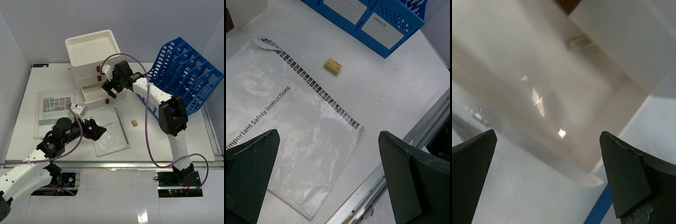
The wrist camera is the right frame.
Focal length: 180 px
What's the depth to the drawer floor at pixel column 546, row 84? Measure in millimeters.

237 millimeters.

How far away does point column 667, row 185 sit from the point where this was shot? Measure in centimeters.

6.2 centimeters.

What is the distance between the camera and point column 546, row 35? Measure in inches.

9.0 inches.

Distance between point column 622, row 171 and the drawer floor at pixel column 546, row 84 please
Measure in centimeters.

16.2 centimeters.

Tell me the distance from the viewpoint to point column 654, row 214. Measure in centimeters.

7.2 centimeters.

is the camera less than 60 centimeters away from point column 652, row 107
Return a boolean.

True

